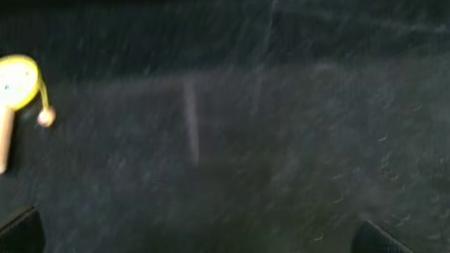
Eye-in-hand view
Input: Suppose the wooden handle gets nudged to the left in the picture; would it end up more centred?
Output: no
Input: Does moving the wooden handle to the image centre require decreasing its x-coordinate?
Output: no
